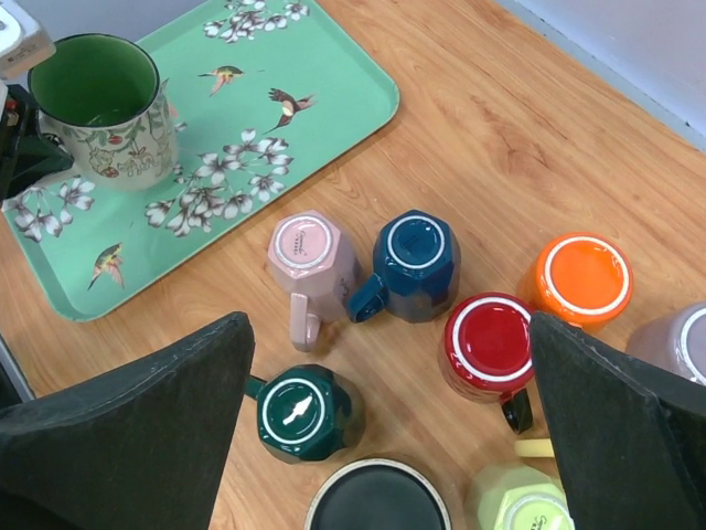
### With the green tray @ (84, 226) as reference, answer right or left: where is the red mug @ (487, 370) in the image?
right

### Is the pink mug @ (311, 254) narrower than a width of 11 cm? Yes or no?
yes

### Given that the green tray @ (84, 226) won't move, must the pink mug @ (311, 254) go left or right to reach it?
left

